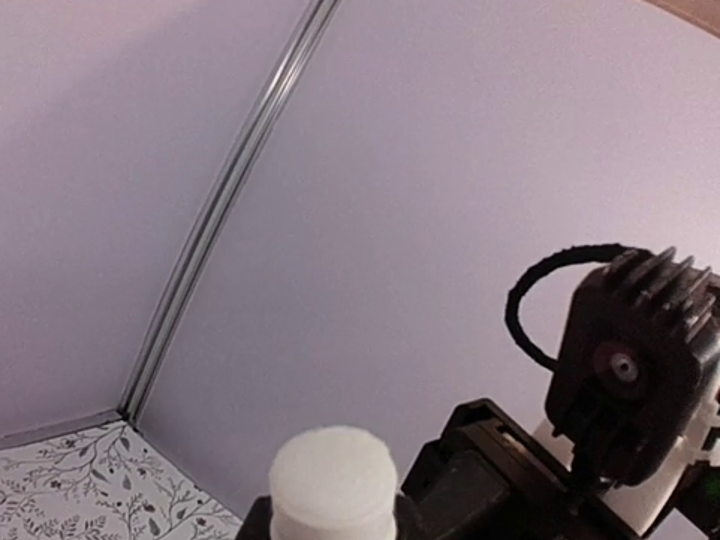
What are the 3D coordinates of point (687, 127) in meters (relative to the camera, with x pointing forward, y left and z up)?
(0.564, -0.436, 0.184)

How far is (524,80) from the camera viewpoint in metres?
0.632

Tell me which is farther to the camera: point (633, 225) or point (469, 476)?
point (633, 225)

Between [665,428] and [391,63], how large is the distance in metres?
0.680

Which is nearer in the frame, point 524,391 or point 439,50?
point 524,391

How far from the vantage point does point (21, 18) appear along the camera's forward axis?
34.3cm

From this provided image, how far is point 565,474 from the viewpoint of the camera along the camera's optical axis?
0.475 feet

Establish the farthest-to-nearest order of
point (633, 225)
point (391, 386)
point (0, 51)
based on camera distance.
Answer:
point (391, 386) → point (633, 225) → point (0, 51)

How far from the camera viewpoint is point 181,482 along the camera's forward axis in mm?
668

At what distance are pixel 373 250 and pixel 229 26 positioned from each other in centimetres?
35.2

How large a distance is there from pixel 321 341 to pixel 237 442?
211 millimetres

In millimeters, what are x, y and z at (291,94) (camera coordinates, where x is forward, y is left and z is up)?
(732, 102, 263)

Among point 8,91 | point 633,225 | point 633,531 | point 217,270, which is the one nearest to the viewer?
point 633,531

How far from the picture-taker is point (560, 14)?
0.619m

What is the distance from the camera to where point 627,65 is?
59.0cm

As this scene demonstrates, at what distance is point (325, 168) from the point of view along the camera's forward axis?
70.9cm

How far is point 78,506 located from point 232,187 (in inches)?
19.50

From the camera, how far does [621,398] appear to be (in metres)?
0.101

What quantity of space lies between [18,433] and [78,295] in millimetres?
224

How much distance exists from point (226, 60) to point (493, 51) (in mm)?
362

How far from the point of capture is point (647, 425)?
97 millimetres

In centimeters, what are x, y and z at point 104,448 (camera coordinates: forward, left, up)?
(64.0, 36.5, -25.9)

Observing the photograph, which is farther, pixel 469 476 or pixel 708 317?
pixel 469 476
